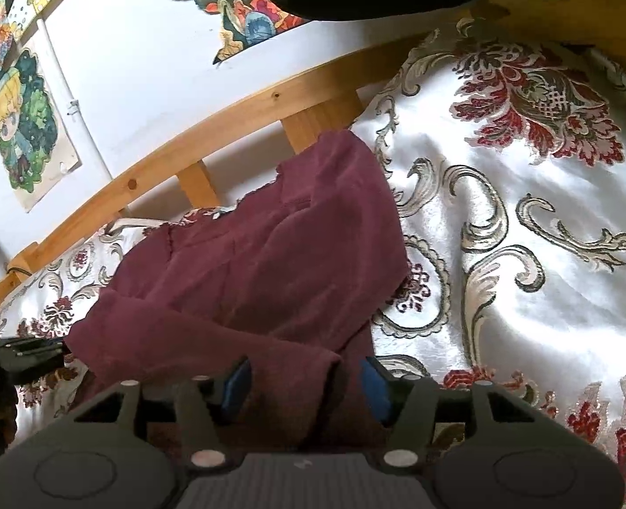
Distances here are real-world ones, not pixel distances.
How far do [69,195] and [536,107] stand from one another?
814 mm

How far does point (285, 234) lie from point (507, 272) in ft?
0.54

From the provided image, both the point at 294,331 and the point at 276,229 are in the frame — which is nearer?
the point at 294,331

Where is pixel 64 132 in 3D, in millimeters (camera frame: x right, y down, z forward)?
(-522, -277, 514)

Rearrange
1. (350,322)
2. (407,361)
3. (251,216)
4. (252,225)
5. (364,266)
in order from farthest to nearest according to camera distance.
(251,216)
(252,225)
(364,266)
(350,322)
(407,361)

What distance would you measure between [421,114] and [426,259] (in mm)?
145

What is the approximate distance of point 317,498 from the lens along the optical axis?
0.138 feet

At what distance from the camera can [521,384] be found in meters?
0.12

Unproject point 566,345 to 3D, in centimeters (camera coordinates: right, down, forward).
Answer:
(11.0, 3.6, 10.6)

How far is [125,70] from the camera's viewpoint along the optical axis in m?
0.47

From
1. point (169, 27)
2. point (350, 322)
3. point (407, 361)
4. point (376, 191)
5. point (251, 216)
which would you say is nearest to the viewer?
point (407, 361)

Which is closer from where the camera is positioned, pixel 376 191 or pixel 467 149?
pixel 467 149

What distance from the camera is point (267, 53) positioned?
0.47 m

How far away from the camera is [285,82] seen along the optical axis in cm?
42.6

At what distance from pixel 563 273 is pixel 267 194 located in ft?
1.17

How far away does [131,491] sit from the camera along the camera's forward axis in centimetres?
3.8

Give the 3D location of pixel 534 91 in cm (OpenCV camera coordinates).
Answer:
(18.0, -13.9, 19.9)

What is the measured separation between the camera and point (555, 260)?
138mm

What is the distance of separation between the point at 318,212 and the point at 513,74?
0.708 ft

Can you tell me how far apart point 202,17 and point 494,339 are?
60.8 centimetres

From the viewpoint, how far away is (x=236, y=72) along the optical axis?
0.48 metres

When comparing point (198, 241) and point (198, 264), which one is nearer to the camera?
point (198, 264)

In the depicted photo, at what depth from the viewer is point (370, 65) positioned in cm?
41.0
